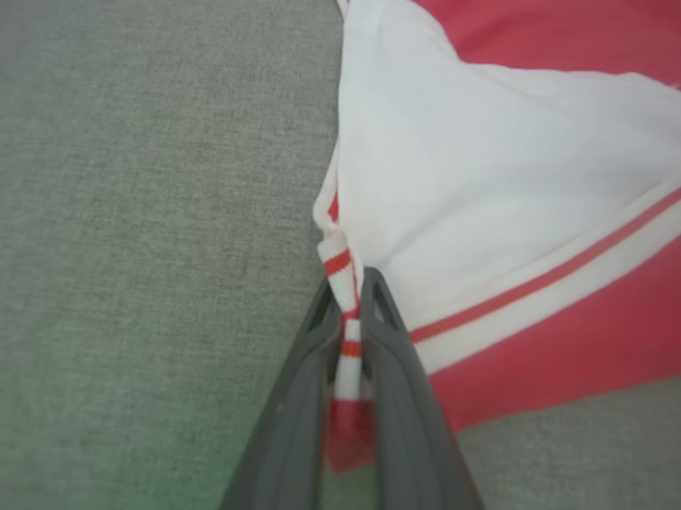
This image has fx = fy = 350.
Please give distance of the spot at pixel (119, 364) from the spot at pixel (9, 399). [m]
About 0.031 m
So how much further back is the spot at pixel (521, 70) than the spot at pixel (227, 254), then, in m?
About 0.032 m
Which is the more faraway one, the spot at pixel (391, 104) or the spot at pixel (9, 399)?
The spot at pixel (391, 104)
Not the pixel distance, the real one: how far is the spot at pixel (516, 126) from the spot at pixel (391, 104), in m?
About 0.046 m
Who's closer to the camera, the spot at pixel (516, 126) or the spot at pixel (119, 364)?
The spot at pixel (119, 364)
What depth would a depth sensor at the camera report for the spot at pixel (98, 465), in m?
About 0.088 m
